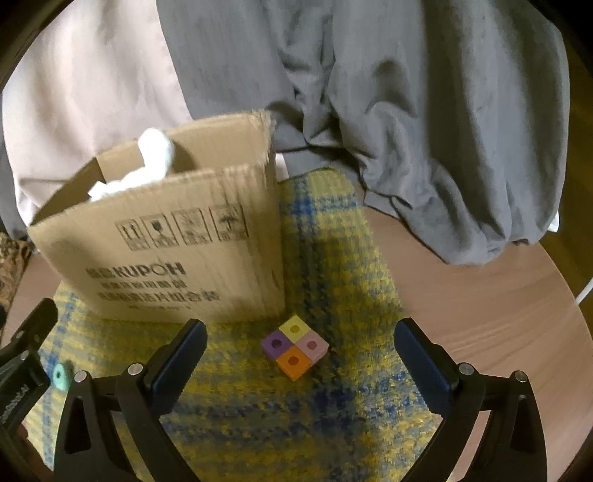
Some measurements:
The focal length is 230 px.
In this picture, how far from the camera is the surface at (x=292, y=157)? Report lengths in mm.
Maybe 379 mm.
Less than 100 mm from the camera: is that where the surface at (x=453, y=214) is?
No.
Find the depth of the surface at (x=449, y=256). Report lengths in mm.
Roughly 243 mm.
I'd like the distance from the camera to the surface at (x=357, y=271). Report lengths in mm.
It's roughly 245 mm from the lens.
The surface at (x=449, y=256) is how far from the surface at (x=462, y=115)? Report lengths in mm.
I'd say 177 mm.
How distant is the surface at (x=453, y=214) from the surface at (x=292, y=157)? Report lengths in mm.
Close to 278 mm.
